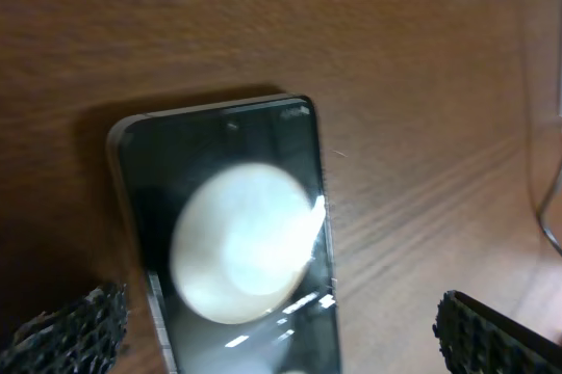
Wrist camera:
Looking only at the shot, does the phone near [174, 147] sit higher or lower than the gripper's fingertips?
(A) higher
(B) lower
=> A
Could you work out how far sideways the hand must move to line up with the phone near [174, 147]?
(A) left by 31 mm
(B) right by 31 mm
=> A
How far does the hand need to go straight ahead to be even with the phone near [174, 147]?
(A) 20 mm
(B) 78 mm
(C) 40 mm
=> A
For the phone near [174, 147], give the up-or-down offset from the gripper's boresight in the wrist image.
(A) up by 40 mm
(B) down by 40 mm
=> A
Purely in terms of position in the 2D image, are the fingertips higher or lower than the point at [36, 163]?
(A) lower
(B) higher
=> A
